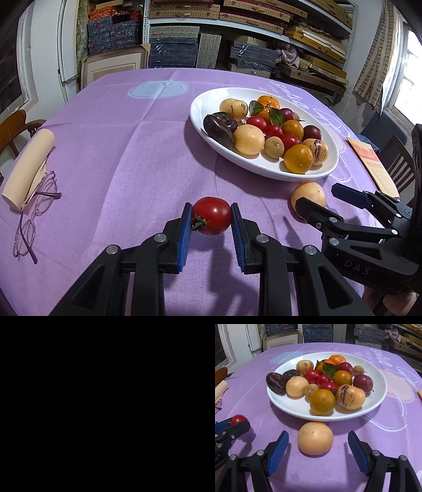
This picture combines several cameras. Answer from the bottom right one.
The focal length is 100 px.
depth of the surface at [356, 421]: 16 centimetres
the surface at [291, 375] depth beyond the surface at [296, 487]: 11 centimetres
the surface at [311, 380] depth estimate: 20 centimetres
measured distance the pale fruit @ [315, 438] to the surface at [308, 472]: 5 centimetres
